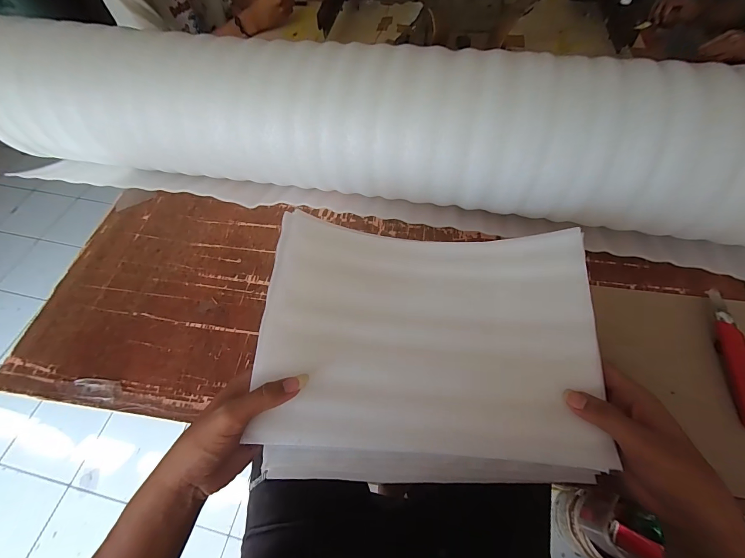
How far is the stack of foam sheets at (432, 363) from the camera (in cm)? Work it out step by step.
Opposite edges: (255, 352), (600, 352)
Physical size ≈ 36.4 cm
Size in the image = 600 − 255 = 345 px
Focal length ≈ 330 px
Depth = focal length × physical size ÷ size in the image = 330 × 36.4 ÷ 345 = 34.8 cm
